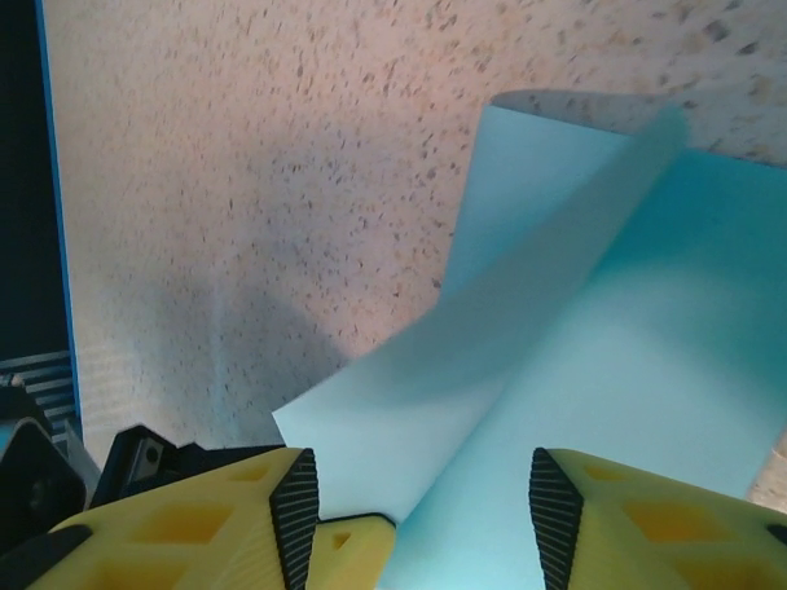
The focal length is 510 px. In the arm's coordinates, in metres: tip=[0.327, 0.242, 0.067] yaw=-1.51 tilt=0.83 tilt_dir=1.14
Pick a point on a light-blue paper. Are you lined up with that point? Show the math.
Light-blue paper: at (665, 360)
Going straight down, the gripper lands at: (575, 396)
Error right in the image ≈ 0.023 m
Error up in the image ≈ 0.014 m
Image right, in the arm's axes = (cos(yaw), sin(yaw)) = (cos(-1.51), sin(-1.51)) = (0.061, -0.998)
Image up, in the arm's axes = (-sin(yaw), cos(yaw)) = (0.998, 0.061)
Move = error right × image right + error up × image up = 0.023 × (0.061, -0.998) + 0.014 × (0.998, 0.061) = (0.015, -0.022) m
Target = tip + move = (0.327, 0.242) + (0.015, -0.022) = (0.342, 0.220) m
Distance to move = √(0.015² + (-0.022)²) = 0.027 m
Lined up (within 0.02 m)? 0.027 ≥ 0.02, so no
